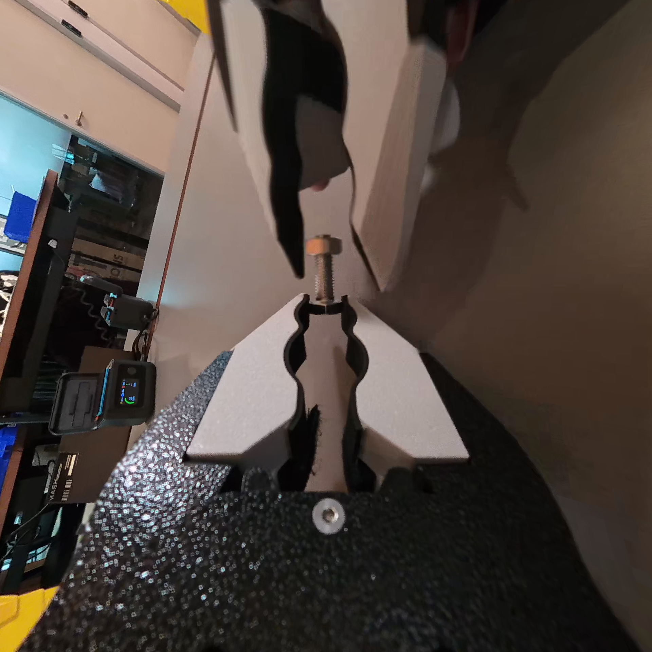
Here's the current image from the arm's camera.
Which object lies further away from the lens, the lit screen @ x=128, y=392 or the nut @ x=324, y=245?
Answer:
The lit screen
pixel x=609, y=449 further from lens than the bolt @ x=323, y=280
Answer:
No
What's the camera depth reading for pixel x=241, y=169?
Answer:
30.2 cm
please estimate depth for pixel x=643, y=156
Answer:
8.5 cm
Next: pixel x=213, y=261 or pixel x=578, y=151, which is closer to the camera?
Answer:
Pixel x=578, y=151
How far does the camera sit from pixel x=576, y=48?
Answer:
10.2 cm
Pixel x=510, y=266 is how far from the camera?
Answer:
10.4 cm
